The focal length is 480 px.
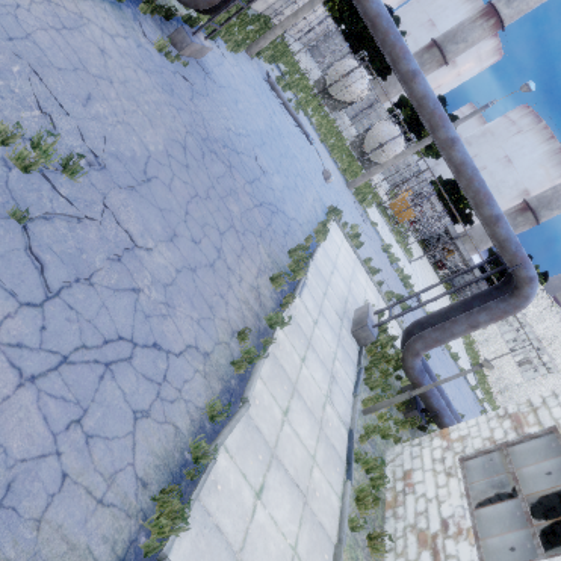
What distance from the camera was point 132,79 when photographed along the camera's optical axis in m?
10.0

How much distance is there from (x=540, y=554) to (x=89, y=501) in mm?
7422

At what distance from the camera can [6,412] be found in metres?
4.53

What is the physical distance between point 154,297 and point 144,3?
32.0 feet

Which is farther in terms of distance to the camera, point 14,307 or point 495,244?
point 495,244

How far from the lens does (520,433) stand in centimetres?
1095

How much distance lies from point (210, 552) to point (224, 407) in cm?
183

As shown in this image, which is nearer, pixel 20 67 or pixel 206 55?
pixel 20 67

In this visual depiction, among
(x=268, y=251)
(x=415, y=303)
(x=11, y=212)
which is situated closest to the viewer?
(x=11, y=212)

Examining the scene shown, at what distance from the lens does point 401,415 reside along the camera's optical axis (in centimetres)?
1578

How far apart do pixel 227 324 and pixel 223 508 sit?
3.16 meters

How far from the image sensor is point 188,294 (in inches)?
321

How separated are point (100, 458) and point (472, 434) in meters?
9.20

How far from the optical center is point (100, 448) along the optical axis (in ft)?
17.4

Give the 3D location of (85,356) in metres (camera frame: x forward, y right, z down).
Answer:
(5.64, -2.29, 0.86)

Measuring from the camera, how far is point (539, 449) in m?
11.8

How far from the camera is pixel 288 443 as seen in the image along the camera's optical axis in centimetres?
880

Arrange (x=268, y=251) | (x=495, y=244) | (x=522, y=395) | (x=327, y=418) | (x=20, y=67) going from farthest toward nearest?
(x=522, y=395), (x=495, y=244), (x=268, y=251), (x=327, y=418), (x=20, y=67)

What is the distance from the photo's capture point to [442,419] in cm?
1559

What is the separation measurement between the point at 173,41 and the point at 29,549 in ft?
42.2

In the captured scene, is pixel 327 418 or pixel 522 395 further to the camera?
pixel 522 395

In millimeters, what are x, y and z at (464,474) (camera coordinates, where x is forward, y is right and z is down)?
(10886, 3879, 4049)

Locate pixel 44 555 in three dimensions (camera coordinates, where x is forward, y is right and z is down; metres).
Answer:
(4.31, -2.05, 2.36)
